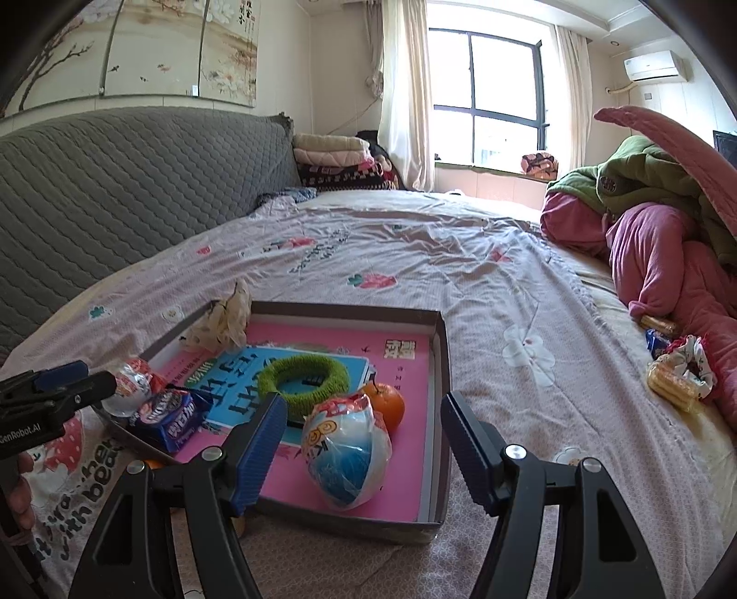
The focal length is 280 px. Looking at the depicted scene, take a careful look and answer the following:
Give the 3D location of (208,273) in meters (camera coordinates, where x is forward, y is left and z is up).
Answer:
(0.485, 0.306, 0.096)

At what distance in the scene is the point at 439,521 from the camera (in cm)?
10.7

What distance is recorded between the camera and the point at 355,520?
0.362 feet

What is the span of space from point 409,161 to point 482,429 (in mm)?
2630

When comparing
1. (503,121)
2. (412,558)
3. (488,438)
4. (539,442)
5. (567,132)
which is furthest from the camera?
(503,121)

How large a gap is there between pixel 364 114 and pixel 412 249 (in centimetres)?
243.7

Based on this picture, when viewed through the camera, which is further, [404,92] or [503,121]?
[503,121]

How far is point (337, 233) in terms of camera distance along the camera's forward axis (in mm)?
671

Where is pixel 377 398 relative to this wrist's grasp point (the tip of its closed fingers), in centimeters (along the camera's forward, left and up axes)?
(5.8, -0.6, -1.5)

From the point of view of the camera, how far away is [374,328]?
12.44 inches

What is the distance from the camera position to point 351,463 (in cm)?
12.3

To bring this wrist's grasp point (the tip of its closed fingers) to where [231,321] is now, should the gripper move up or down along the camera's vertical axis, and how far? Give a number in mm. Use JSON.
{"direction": "up", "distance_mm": 37}

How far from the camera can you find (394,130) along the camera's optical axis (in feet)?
7.034

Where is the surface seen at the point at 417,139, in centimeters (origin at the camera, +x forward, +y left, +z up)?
(216.3, -46.9, 166.6)

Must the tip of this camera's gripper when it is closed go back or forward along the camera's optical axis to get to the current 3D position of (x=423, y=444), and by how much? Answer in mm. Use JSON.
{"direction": "forward", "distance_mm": 51}

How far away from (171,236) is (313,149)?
4.154 feet

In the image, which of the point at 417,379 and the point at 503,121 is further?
the point at 503,121

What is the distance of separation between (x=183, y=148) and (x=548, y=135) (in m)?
3.630

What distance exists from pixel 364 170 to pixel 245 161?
0.844 m

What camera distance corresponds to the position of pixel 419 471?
6.35 inches

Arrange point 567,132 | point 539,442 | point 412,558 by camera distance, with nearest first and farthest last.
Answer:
point 412,558, point 539,442, point 567,132

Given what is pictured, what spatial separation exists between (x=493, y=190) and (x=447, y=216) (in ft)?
7.053

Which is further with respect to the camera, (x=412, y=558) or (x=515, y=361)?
(x=515, y=361)

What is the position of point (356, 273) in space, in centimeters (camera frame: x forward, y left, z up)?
(47.1, 1.6, 8.2)

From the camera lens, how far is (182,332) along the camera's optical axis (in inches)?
11.75

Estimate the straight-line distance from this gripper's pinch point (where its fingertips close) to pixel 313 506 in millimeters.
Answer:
83

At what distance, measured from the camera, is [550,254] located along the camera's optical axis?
1.782 ft
